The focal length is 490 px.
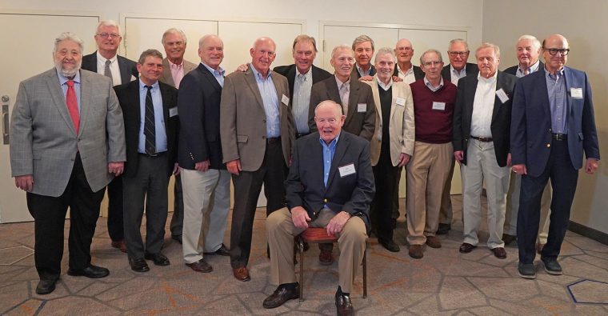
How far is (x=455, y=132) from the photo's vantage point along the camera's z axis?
4020 millimetres

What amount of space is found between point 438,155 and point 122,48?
11.4 feet

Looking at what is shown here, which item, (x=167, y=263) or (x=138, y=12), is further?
(x=138, y=12)

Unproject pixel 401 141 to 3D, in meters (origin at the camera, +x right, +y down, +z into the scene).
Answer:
(0.80, -0.14, 4.01)

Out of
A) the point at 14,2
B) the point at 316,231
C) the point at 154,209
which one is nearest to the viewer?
the point at 316,231

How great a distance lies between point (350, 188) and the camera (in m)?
3.19

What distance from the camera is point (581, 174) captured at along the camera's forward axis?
15.4 feet

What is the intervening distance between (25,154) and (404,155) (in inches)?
108

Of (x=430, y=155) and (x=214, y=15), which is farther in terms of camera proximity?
(x=214, y=15)

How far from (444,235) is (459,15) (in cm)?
304

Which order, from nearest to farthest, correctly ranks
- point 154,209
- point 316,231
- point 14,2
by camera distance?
point 316,231 → point 154,209 → point 14,2

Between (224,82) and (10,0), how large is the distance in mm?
2978

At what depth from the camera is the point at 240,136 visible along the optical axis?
3404 mm

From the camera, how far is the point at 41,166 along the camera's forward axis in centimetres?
317

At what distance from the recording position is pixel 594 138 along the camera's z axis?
11.4 feet

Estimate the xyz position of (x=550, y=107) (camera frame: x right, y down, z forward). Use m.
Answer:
(1.73, -0.35, 3.43)

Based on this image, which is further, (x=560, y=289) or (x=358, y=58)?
(x=358, y=58)

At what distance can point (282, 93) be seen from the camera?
11.7 ft

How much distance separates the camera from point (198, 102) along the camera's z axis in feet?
11.2

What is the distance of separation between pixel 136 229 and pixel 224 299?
3.26 ft

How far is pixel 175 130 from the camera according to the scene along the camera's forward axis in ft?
12.2

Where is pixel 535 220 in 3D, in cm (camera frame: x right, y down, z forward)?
(170, 46, 358)

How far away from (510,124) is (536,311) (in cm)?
143
